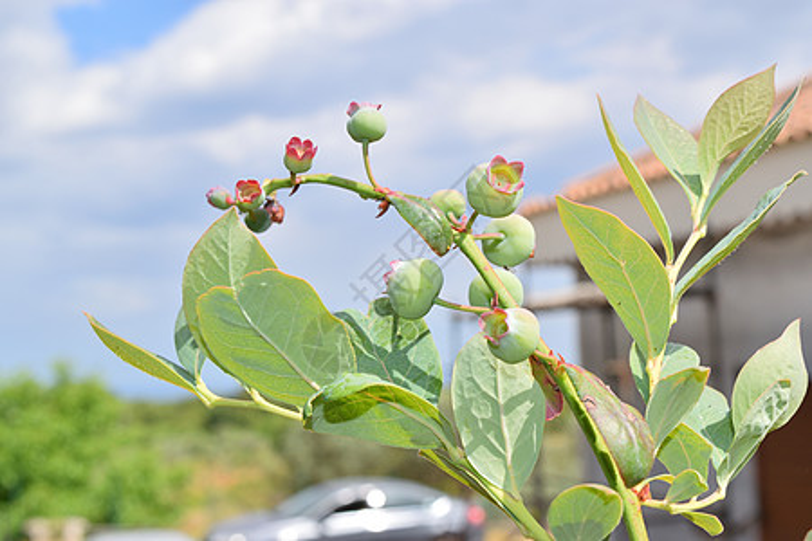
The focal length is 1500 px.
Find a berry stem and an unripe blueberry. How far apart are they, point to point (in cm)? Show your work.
Berry stem: pixel (323, 179), depth ≈ 25.7 cm
Unripe blueberry: pixel (495, 188), depth ≈ 24.7 cm
Gap in the image plane ≈ 2.9 cm
Depth gap = 25.7 - 24.7 = 1.0 cm
Distance = √(gap in the image plane² + depth gap²) = √(2.9² + 1.0²) = 3.1 cm
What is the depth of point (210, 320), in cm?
24.1
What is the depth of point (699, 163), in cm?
29.7
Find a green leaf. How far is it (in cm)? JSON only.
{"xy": [639, 184], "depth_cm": 27.9}
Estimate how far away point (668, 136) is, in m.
0.30
